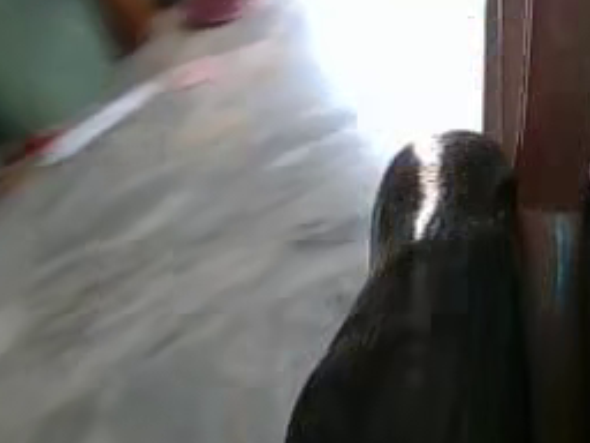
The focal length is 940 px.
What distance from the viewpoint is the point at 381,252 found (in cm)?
7.8

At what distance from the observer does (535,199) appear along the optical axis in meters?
0.078

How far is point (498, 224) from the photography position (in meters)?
0.076

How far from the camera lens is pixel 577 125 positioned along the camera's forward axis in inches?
2.96

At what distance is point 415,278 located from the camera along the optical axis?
71 mm

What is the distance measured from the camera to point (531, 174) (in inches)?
3.04

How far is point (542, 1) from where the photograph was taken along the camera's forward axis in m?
0.073
